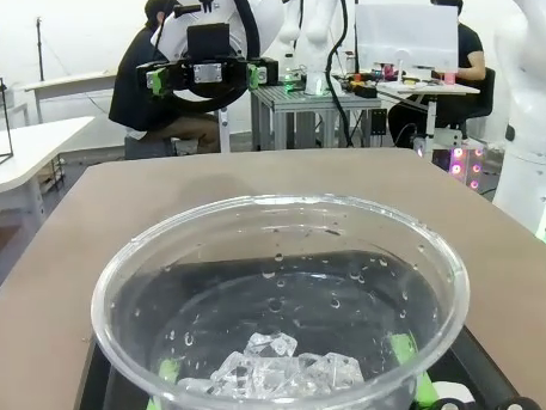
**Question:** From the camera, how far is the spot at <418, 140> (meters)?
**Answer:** Approximately 2.598m.

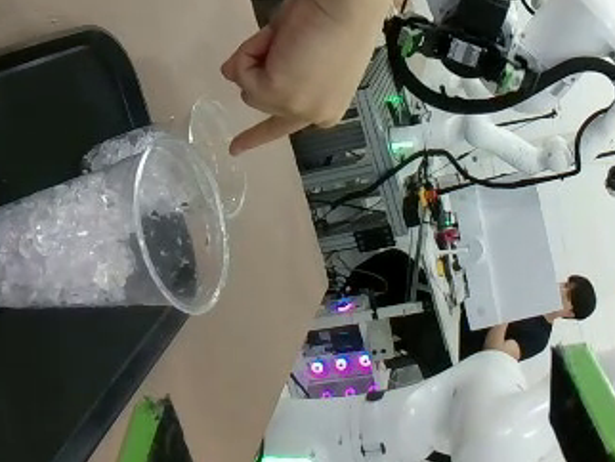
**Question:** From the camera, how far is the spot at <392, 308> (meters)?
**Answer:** Approximately 2.877m.

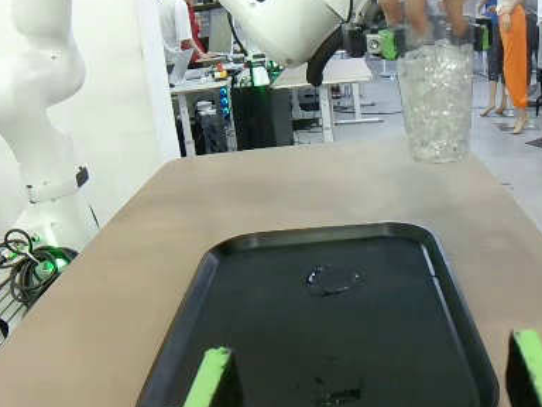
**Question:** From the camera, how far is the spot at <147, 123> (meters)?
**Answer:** Approximately 2.000m.

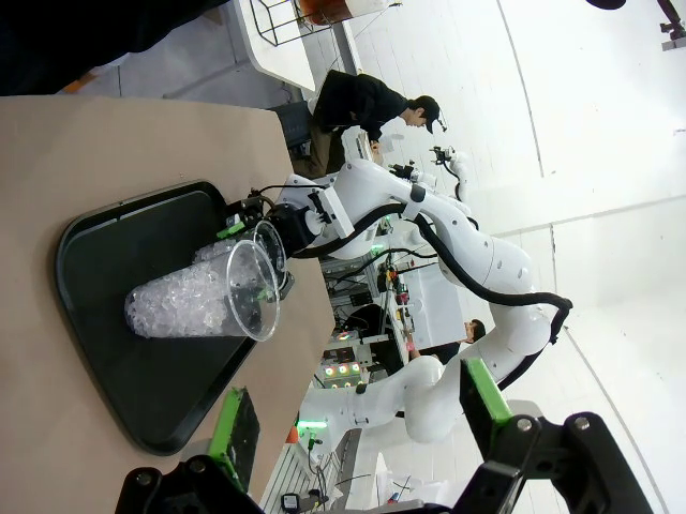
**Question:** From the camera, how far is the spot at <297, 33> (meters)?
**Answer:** Approximately 1.124m.

